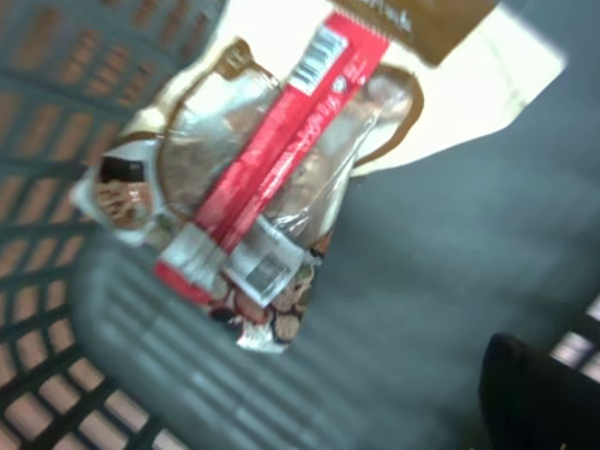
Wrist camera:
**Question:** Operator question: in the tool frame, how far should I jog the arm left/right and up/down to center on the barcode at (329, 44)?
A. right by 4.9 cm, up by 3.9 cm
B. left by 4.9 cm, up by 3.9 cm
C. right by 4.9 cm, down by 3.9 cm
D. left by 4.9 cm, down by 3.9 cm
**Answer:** A

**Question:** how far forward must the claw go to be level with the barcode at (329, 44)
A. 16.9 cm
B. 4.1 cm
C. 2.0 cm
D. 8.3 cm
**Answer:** A

